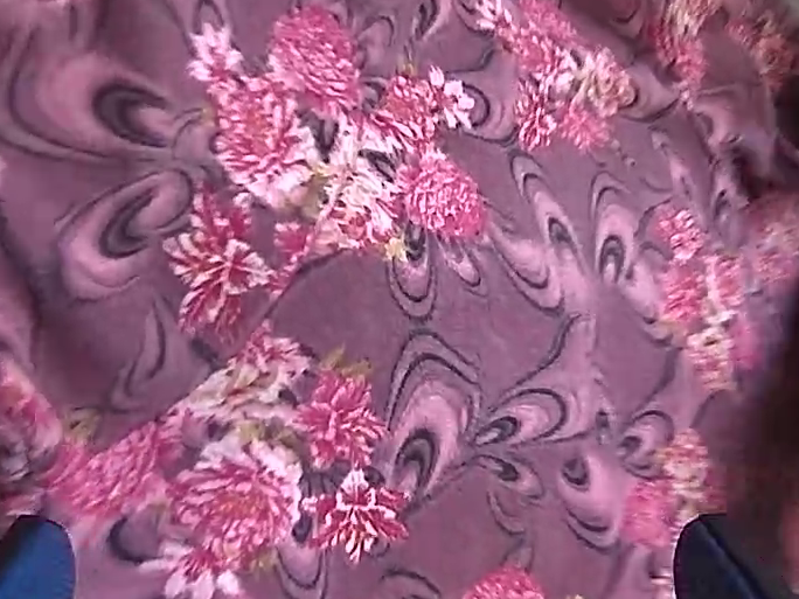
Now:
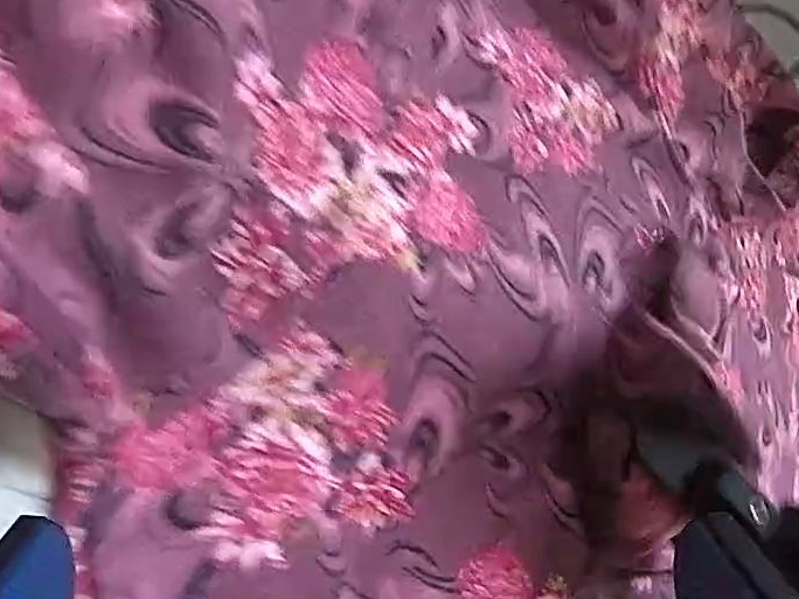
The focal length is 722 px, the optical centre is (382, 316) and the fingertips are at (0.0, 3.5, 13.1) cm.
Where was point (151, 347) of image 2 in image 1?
[88, 361]
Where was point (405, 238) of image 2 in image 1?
[392, 225]
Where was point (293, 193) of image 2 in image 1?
[258, 178]
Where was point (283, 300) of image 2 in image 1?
[247, 301]
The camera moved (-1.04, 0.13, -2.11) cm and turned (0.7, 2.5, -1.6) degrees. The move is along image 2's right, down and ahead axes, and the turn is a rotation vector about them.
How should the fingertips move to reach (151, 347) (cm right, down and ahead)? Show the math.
Same point in image 1: (88, 361)
Lens distortion: large, but it has little effect on this depth
With the camera's turn undone = (88, 361) rotated by (-0.7, -2.5, 1.6) degrees = (49, 362)
Parallax in x = 49 - 151 = -102 px
Pixels from centre = 49 - 382 = -333 px
Depth = (focal length * move right - pixels from centre * move ahead) / parallax = (722 * (-1.04) - (-333) * (-2.11)) / (-102) = (-750.88 - 702.63) / (-102) = -1453.51 / (-102) = 14.3 cm
Right of the camera: about -4.7 cm
Down from the camera: about 0.6 cm
From the fingertips = (right, down, depth) - fingertips = (-4.7, 0.6, 14.3) - (0.0, 3.5, 13.1) = (-4.7, -2.9, 1.2) cm
Between the fingers? no
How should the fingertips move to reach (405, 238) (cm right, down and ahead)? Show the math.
Same point in image 1: (392, 225)
Lens distortion: small
With the camera's turn undone = (392, 225) rotated by (-0.7, -2.5, 1.6) degrees = (363, 234)
Parallax in x = 363 - 405 = -42 px
Pixels from centre = 363 - 382 = -19 px
Depth = (focal length * move right - pixels from centre * move ahead) / parallax = (722 * (-1.04) - (-19) * (-2.11)) / (-42) = (-750.88 - 40.09) / (-42) = -790.97 / (-42) = 18.8 cm
Right of the camera = (x - centre x) * depth / focal length = (405 - 382) * 18.8 / 722 = 0.6 cm
Down from the camera = (y - centre y) * depth / focal length = (238 - 316) * 18.8 / 722 = -2.0 cm
From the fingertips = (right, down, depth) - fingertips = (0.6, -2.0, 18.8) - (0.0, 3.5, 13.1) = (0.6, -5.5, 5.7) cm
Between the fingers? no
